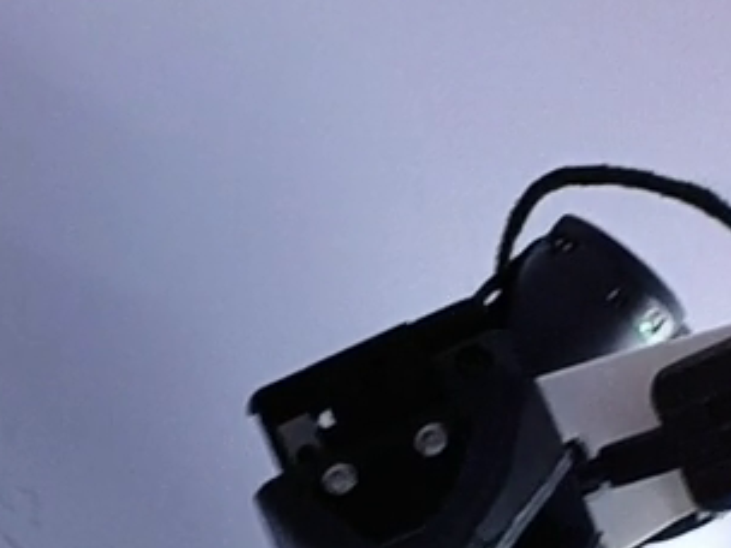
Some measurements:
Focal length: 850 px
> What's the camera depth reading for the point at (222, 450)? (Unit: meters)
That's 0.580 meters.
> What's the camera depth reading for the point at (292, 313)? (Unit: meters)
That's 0.597 meters.
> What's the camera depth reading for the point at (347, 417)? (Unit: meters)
That's 0.197 meters.
